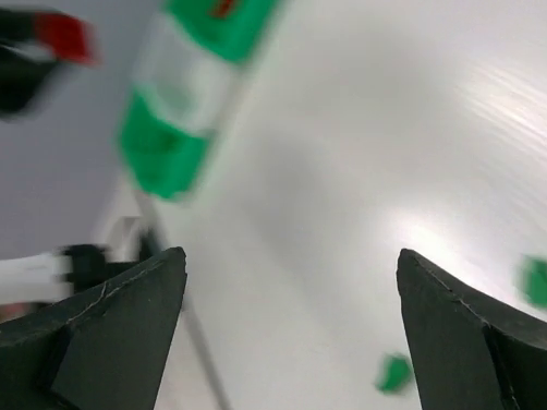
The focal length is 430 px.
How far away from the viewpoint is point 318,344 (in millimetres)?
440

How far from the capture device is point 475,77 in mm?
335

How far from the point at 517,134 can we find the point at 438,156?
6.6 cm

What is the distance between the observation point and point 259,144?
0.56 meters

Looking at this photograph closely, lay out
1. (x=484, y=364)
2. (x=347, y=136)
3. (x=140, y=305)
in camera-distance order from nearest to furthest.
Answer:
(x=484, y=364), (x=140, y=305), (x=347, y=136)

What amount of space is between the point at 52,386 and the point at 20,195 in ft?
3.10

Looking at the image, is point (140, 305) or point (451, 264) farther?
point (451, 264)

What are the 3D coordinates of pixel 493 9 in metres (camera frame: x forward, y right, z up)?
(0.330, 0.177, 0.158)

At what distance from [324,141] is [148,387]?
38.1cm

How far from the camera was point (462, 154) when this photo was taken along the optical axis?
13.29 inches

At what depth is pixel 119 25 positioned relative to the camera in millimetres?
762

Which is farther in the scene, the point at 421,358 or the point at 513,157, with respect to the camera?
the point at 513,157

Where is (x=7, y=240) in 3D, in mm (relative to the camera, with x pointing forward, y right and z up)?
(948, -567, -75)

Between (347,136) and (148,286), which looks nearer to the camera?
(148,286)

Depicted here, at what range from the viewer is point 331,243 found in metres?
0.44

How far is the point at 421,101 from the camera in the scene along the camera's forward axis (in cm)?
37.4

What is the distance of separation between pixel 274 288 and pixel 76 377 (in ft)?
1.41

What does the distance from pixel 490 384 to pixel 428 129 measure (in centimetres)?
32.5

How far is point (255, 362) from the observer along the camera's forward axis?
51.9cm

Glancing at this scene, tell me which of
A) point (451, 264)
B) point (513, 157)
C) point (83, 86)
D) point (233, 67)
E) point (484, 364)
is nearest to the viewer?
point (484, 364)

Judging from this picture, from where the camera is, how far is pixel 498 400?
6.8cm

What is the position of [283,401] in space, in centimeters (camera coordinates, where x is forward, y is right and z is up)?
(47.2, 1.2, -21.7)

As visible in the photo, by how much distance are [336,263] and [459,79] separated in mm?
207
